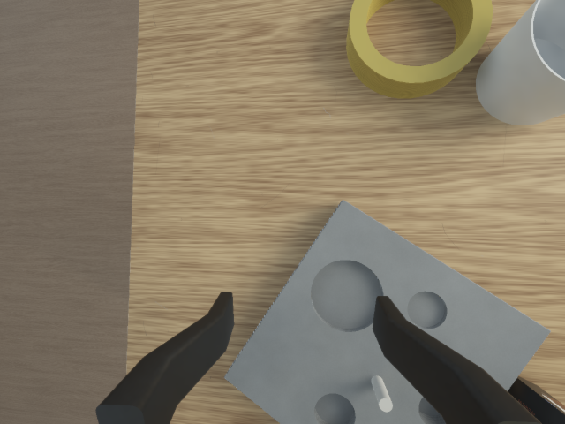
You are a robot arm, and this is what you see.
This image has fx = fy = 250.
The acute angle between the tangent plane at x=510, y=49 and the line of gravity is 4°.
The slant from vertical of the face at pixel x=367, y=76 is 0°.
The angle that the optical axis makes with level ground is 81°.
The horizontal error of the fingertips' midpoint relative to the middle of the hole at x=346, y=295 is 0.030 metres.
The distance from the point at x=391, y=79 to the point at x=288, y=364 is 0.231 metres.
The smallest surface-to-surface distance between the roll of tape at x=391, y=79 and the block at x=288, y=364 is 0.098 metres.
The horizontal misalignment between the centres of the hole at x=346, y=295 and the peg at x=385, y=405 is 0.064 metres.
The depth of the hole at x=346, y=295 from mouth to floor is 0.006 metres.
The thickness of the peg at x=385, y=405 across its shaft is 0.008 metres.
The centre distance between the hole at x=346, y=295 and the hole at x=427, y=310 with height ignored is 0.057 metres.
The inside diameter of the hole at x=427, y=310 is 0.027 metres.
